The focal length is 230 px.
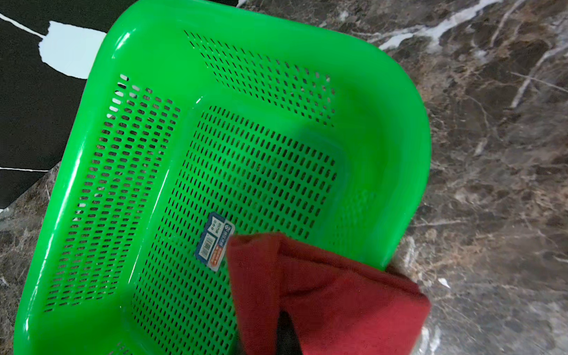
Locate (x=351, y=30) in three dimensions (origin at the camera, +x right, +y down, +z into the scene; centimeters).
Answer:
(6.2, -12.8, 23.3)

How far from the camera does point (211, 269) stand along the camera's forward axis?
248 mm

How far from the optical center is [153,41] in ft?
0.619

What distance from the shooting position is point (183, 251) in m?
0.260

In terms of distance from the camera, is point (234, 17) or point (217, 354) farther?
point (217, 354)

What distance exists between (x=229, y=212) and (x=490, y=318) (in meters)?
0.230

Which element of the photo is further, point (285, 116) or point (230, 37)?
point (285, 116)

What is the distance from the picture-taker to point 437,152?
0.681ft

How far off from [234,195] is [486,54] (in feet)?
0.791

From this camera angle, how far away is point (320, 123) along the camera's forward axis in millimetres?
210

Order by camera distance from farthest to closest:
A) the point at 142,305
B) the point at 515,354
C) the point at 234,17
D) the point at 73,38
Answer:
1. the point at 142,305
2. the point at 73,38
3. the point at 515,354
4. the point at 234,17

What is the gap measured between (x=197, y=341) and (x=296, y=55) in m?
0.279

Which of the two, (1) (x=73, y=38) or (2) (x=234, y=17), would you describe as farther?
(1) (x=73, y=38)

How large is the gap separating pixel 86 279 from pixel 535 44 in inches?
17.76

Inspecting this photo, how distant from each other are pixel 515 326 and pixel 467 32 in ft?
0.700

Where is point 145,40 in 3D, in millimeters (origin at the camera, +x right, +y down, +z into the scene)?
(-115, -105, 186)

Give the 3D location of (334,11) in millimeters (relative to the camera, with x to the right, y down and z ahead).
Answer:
(47, -150, 239)

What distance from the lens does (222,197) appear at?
252mm

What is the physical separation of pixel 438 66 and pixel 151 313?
381 mm

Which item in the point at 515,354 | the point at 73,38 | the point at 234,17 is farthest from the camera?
the point at 73,38

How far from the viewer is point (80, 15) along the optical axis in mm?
208

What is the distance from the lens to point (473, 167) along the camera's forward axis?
200 millimetres

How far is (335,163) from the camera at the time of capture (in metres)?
0.218
